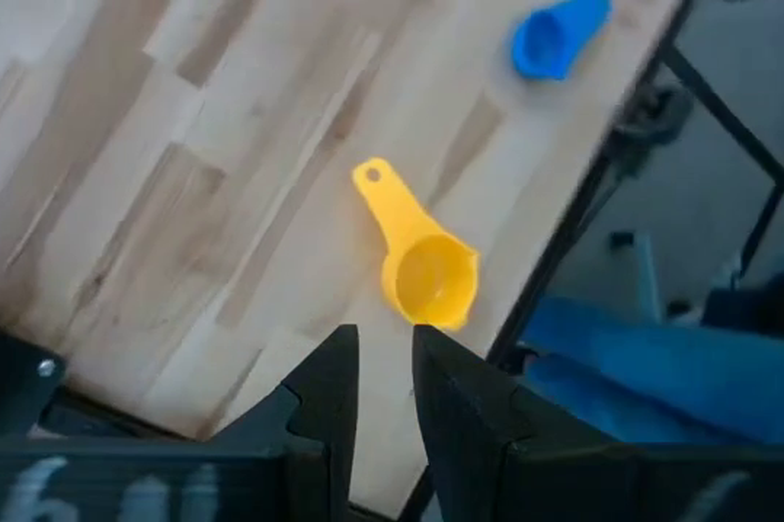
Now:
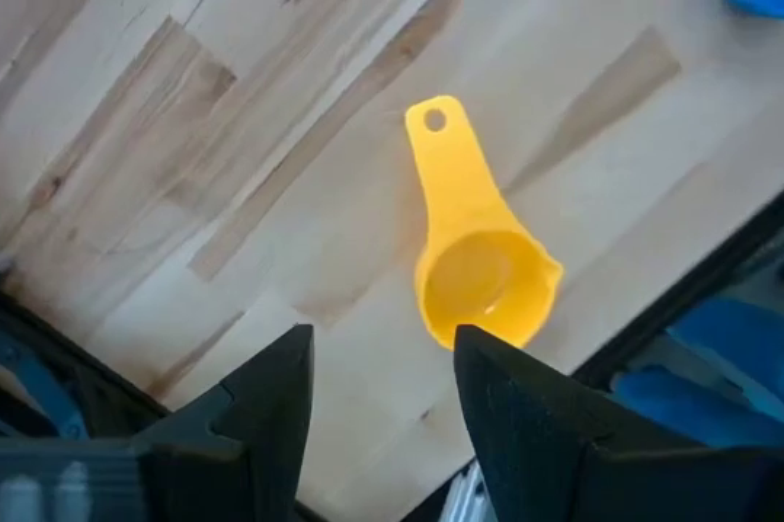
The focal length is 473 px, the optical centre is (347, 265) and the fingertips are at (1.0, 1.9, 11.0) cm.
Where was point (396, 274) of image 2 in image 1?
[369, 285]
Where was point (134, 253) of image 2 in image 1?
[169, 323]
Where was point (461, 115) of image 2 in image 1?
[389, 168]
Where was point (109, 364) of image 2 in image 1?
[160, 421]
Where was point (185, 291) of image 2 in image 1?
[215, 342]
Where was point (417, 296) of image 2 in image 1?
[389, 296]
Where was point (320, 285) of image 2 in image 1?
[318, 309]
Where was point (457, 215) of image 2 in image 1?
[405, 231]
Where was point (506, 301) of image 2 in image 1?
[448, 284]
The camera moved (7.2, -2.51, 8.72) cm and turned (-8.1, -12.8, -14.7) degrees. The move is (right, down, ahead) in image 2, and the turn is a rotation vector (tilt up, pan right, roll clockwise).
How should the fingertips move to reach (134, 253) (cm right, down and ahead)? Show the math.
Same point in image 1: (169, 323)
Lens distortion: small
Corrected for the turn = (169, 323) rotated by (8.1, 12.8, 14.7) degrees = (281, 224)
Parallax in x = 281 − 134 = 147 px
Pixels from centre = 281 − 347 = -66 px
Depth = (focal length × move right − pixels from centre × move ahead) ÷ parallax = (473 × 7.2 − (-66) × 8.72) ÷ 147 = (3405.6 − (-575.52)) ÷ 147 = 3981.12 ÷ 147 = 27.1 cm
Right of the camera = (x − centre x) × depth ÷ focal length = (134 − 347) × 27.1 ÷ 473 = -12.2 cm
Down from the camera = (y − centre y) × depth ÷ focal length = (253 − 265) × 27.1 ÷ 473 = -0.7 cm
From the fingertips = (right, down, depth) − fingertips = (-12.2, -0.7, 27.1) − (1.0, 1.9, 11.0) = (-13.2, -2.6, 16.1) cm
Between the fingers? no
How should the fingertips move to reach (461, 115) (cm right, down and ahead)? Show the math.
Same point in image 1: (389, 168)
Lens distortion: small
Corrected for the turn = (389, 168) rotated by (8.1, 12.8, 14.7) degrees = (538, 119)
Parallax in x = 538 − 461 = 77 px
Pixels from centre = 538 − 347 = 191 px
Depth = (focal length × move right − pixels from centre × move ahead) ÷ parallax = (473 × 7.2 − 191 × 8.72) ÷ 77 = (3405.6 − 1665.52) ÷ 77 = 1740.08 ÷ 77 = 22.6 cm
Right of the camera = (x − centre x) × depth ÷ focal length = (461 − 347) × 22.6 ÷ 473 = 5.4 cm
Down from the camera = (y − centre y) × depth ÷ focal length = (115 − 265) × 22.6 ÷ 473 = -7.2 cm
From the fingertips = (right, down, depth) − fingertips = (5.4, -7.2, 22.6) − (1.0, 1.9, 11.0) = (4.4, -9.1, 11.6) cm
Between the fingers? no
